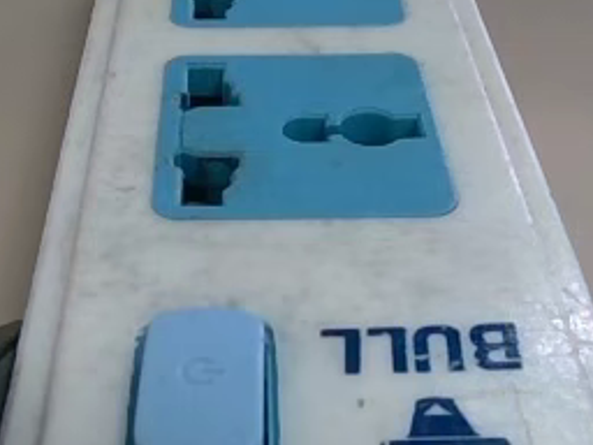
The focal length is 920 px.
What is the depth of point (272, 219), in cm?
9.7
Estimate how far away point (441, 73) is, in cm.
11.9
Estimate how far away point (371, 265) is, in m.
0.091
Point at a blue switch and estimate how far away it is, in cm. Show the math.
Pixel: (205, 362)
Edges: (133, 405), (272, 405)
Span in pixels = 272 - 133 = 139 px
Physical span: about 1.1 cm
Depth = focal length * physical span / span in pixels = 920 * 1.1 / 139 = 7.3 cm
